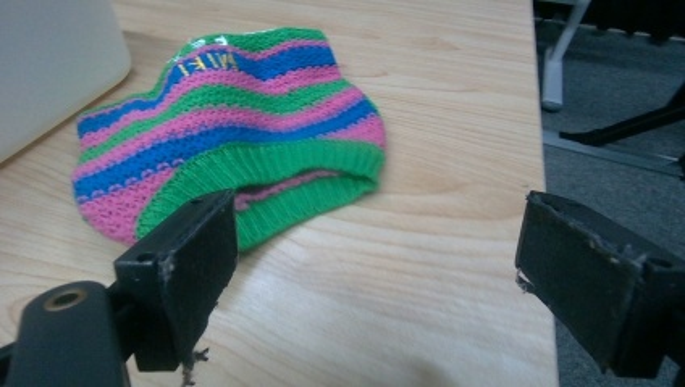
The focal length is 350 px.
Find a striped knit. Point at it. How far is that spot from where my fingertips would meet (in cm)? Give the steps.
Where the fingertips would meet: pixel (369, 220), depth ≈ 11.2 cm
Striped knit: pixel (251, 123), depth ≈ 17.8 cm
Ahead = object depth - fingertip depth = 17.8 - 11.2 = 6.6 cm
Right of the fingertips ≈ -5.5 cm
Down from the fingertips ≈ -4.4 cm
Total distance = √(ahead² + right² + down²) = √(6.6² + (-5.5)² + (-4.4)²) = 9.7 cm
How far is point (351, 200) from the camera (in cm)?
17.4
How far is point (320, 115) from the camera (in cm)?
20.1
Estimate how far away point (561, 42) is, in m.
1.35
